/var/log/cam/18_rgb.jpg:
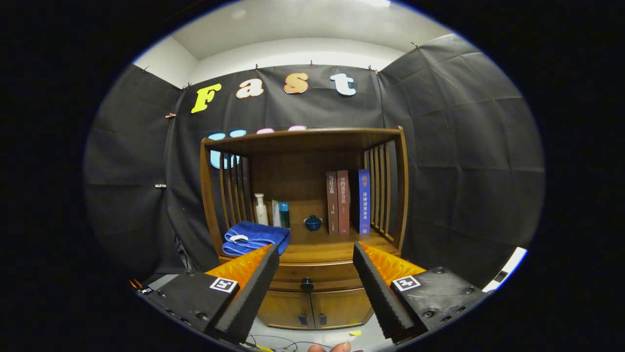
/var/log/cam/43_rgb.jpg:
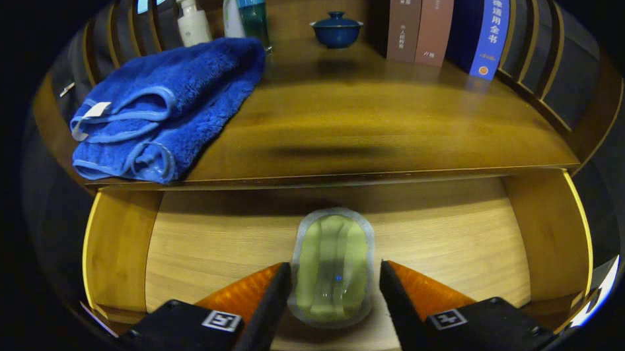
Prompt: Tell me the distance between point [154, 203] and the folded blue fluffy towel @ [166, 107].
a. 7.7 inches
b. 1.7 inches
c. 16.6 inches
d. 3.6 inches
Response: a

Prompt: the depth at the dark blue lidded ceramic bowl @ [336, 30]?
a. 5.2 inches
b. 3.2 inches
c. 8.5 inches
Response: c

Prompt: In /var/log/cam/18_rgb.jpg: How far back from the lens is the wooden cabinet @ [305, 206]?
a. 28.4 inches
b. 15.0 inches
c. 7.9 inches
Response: a

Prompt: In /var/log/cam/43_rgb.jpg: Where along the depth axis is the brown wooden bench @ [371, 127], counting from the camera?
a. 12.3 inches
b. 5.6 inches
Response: b

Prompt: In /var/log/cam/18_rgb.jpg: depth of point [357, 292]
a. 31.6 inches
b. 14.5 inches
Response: b

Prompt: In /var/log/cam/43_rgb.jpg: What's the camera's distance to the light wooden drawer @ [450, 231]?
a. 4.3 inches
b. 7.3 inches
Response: b

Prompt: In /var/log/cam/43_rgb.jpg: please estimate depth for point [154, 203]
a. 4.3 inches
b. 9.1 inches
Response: b

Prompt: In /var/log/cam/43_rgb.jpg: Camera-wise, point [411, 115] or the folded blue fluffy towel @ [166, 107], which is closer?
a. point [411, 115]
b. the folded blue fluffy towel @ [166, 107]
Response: b

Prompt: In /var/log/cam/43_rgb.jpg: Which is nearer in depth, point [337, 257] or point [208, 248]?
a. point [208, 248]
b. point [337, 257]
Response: b

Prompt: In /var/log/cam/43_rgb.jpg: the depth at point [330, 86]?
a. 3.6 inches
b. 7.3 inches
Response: b

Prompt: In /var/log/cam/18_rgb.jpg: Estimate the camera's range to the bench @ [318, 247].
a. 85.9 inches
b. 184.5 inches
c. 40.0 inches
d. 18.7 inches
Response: d

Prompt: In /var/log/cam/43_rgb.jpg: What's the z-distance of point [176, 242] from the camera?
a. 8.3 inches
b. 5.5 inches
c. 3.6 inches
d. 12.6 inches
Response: a

